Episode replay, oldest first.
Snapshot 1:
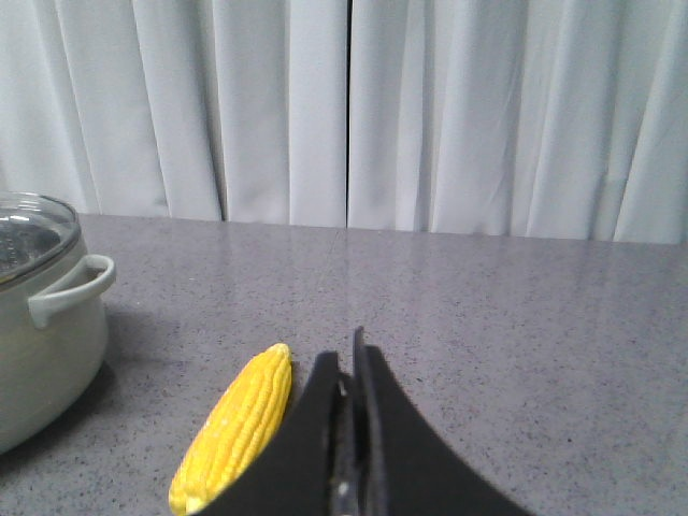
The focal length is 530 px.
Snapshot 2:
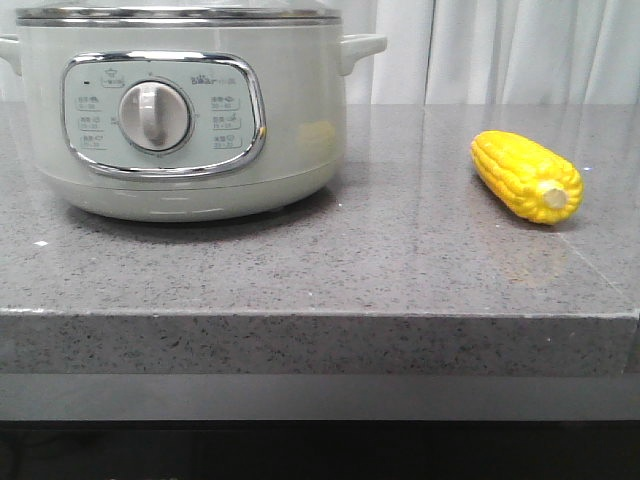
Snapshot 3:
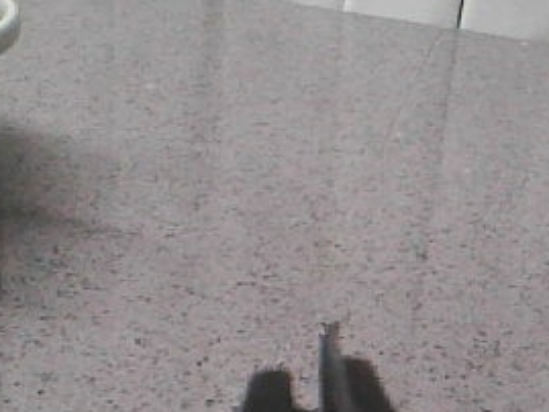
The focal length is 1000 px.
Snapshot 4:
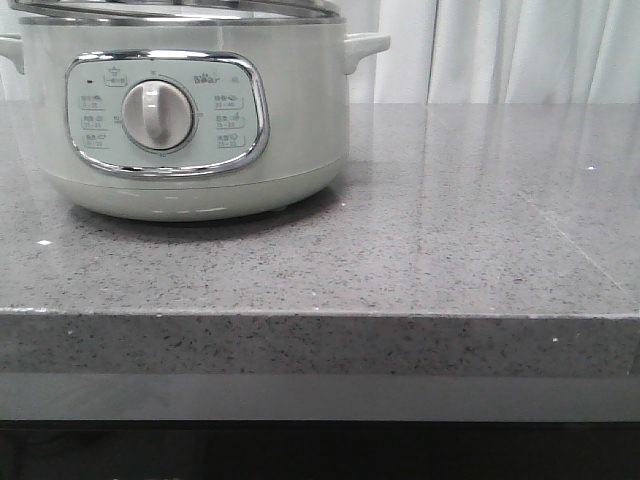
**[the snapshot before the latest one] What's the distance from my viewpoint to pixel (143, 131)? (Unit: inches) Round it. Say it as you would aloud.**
twenty-three inches

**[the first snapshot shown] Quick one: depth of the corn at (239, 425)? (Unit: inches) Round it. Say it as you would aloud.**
fourteen inches

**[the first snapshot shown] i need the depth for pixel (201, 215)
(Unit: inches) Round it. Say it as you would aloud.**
thirty-three inches

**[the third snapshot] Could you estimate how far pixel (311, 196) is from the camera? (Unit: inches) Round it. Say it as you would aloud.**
twenty inches

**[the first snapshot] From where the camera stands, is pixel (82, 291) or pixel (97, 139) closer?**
pixel (82, 291)

